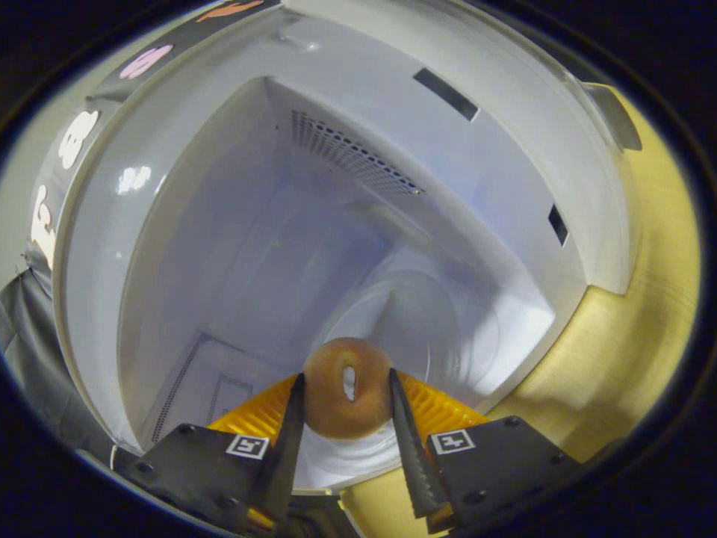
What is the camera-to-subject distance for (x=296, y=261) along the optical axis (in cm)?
29.5

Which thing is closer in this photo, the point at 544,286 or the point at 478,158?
the point at 478,158

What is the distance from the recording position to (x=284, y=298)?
0.293m

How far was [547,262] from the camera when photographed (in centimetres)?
8.5

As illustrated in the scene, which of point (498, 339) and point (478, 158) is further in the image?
point (498, 339)

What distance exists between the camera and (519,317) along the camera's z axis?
0.387 feet

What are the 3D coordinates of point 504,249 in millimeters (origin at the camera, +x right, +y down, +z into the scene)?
(58, -9, 83)

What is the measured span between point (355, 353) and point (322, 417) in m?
0.050

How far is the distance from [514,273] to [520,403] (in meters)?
0.109

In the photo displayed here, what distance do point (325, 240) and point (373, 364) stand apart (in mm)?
205

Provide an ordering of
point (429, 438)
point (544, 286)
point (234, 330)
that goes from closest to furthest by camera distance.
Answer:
point (429, 438) < point (544, 286) < point (234, 330)

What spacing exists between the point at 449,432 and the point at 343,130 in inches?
4.84

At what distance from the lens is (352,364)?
137 millimetres

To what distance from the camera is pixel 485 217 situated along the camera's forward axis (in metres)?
0.074

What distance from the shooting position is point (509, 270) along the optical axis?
101 mm

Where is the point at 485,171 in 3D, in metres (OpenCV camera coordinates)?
(0.042, -0.036, 0.065)

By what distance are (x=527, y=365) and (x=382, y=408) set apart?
9.1cm

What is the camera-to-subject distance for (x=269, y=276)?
280 mm

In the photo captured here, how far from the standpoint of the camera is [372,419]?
10.3 centimetres

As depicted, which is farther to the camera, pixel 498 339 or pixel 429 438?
pixel 498 339

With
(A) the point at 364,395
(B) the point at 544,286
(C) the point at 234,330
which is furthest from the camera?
(C) the point at 234,330

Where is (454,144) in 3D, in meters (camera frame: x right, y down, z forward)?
(0.030, -0.043, 0.060)

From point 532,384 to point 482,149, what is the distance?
162 mm
